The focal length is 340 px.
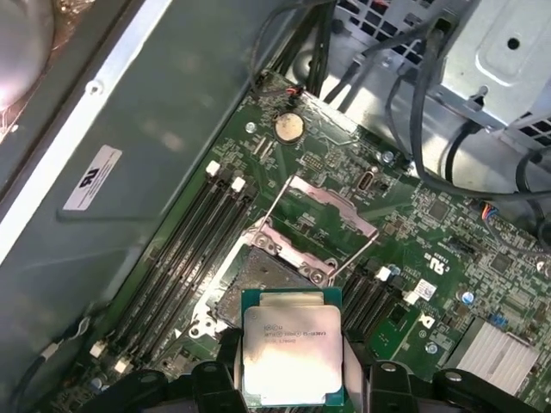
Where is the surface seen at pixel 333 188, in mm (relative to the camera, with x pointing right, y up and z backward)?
(43, 16, -246)

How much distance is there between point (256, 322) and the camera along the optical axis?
0.149 metres

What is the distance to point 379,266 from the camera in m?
0.240

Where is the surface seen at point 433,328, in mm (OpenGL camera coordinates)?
(115, -85, -243)

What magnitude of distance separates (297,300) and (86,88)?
11.5 cm

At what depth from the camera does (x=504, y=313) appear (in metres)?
0.243

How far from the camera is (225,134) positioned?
0.813ft

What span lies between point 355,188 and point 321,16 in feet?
0.430

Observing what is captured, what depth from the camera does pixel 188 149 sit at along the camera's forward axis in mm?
217

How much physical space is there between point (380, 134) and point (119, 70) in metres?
0.205

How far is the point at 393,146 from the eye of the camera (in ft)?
0.807

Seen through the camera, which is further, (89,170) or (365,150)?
(365,150)

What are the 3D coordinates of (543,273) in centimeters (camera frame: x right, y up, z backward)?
(19.4, -4.5, -24.3)

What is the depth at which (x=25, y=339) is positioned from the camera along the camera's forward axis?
0.169m

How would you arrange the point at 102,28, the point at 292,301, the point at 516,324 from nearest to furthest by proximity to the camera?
1. the point at 102,28
2. the point at 292,301
3. the point at 516,324

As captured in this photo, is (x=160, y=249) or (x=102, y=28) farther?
(x=160, y=249)

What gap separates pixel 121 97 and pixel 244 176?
0.132m

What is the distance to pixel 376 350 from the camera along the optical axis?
0.737 feet

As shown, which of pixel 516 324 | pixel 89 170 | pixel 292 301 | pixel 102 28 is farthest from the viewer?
pixel 516 324

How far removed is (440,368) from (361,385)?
0.164 m

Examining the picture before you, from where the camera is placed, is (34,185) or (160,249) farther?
(160,249)

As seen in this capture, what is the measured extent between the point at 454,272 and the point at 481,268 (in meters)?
0.020

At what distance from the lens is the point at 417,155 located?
21.3cm
